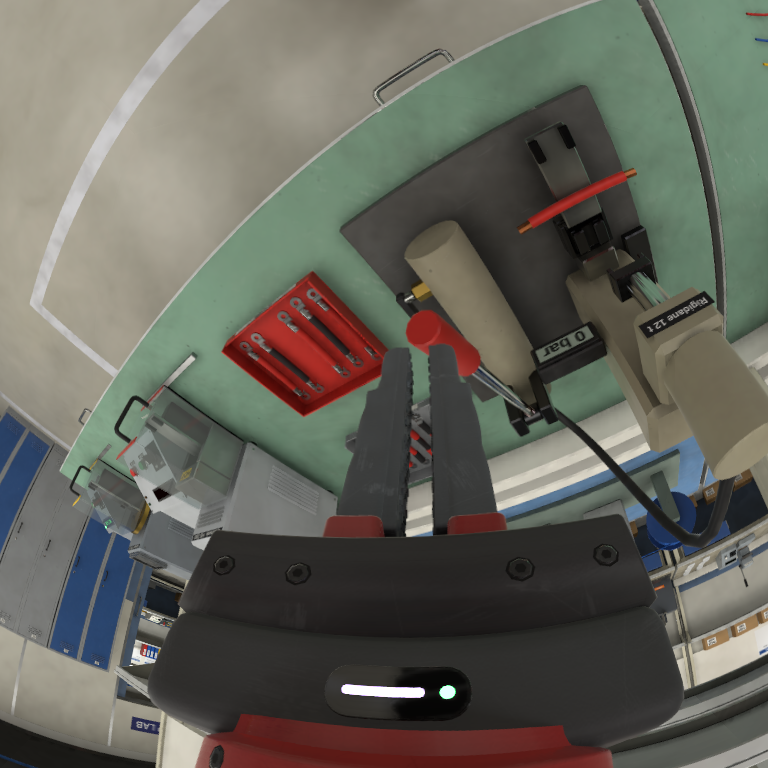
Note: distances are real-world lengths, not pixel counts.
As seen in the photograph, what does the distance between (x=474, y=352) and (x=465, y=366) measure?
0.49 inches

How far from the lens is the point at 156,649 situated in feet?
15.669

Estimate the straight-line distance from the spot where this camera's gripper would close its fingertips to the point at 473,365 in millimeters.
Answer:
99

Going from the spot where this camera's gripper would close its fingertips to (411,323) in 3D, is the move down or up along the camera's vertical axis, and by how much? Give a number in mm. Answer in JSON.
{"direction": "up", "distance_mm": 26}

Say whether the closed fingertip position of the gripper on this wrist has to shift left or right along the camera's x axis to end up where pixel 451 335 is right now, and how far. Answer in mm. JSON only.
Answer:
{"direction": "right", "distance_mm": 24}

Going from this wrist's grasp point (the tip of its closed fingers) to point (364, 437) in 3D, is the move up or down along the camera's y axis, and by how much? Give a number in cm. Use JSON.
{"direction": "down", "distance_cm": 2.5}

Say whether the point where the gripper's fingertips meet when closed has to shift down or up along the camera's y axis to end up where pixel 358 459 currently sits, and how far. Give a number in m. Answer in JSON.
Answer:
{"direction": "down", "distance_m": 0.030}

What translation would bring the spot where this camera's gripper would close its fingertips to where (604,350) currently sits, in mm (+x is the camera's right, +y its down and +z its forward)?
(226, -27, 190)

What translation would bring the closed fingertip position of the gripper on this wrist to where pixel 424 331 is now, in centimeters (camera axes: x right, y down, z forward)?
(0.7, -2.1, 4.5)

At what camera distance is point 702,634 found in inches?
70.24

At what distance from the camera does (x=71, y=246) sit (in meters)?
1.237

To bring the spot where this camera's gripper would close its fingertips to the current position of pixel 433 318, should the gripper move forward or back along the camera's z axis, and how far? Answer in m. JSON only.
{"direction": "forward", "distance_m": 0.043}

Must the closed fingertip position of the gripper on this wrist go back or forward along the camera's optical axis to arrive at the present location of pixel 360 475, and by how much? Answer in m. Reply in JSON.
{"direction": "back", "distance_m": 0.075}

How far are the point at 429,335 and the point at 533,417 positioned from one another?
310 millimetres

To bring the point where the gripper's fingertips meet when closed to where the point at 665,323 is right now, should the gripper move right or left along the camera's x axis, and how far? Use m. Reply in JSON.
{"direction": "right", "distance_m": 0.199}

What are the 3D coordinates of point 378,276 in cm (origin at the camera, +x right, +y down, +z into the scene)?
(-0.7, -14.5, 48.4)

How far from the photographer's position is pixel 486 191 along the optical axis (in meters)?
0.379

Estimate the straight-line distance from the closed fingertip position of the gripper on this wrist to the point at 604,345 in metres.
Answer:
0.293

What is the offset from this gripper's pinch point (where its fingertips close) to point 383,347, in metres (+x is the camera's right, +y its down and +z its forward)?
(-0.017, -0.046, 0.393)
